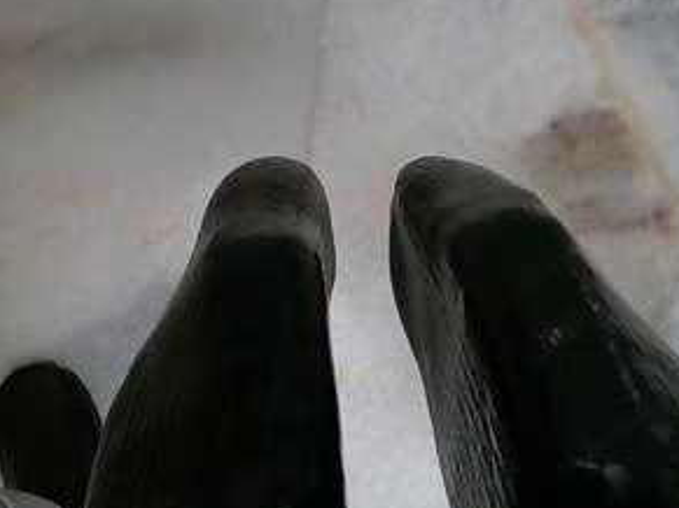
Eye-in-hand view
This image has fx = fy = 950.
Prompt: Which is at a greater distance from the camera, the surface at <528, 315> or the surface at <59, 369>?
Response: The surface at <59, 369>

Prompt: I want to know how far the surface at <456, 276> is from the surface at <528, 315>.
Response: Around 0.8 cm

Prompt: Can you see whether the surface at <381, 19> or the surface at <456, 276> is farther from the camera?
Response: The surface at <381, 19>

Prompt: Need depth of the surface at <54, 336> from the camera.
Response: Around 62.3 cm

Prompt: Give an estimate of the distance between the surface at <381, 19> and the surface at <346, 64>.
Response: Around 4.3 cm

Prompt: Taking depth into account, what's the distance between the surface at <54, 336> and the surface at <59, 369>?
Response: Around 2.1 cm

